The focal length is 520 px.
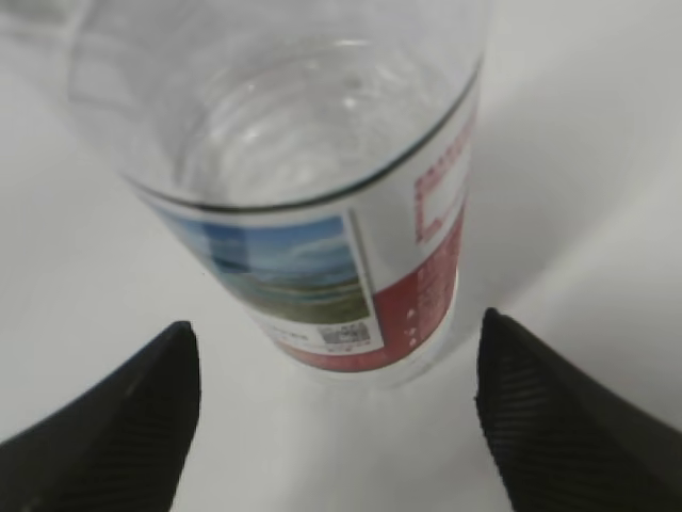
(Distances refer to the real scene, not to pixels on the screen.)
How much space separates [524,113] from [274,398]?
145mm

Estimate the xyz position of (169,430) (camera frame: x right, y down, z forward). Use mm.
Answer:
(-32, 36, 97)

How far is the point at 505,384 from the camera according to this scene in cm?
10.5

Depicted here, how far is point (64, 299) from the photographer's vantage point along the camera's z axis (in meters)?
0.20

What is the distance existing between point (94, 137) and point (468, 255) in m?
0.17

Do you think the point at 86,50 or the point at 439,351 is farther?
the point at 86,50

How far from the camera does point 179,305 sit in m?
0.19

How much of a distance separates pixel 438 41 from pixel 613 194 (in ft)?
0.33

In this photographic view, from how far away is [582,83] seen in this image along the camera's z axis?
0.699ft

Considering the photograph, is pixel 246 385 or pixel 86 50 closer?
pixel 246 385

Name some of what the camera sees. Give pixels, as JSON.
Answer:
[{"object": "bottle", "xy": [310, 204]}]

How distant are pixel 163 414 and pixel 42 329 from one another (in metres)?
0.13

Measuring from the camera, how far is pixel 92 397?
8.3cm

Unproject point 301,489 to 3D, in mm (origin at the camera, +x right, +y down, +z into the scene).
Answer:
(-13, 77, 160)

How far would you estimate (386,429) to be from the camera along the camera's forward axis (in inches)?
6.48

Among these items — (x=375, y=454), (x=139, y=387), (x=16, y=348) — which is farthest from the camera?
(x=16, y=348)

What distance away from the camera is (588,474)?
7.7 centimetres

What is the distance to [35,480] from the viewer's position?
6.4 centimetres
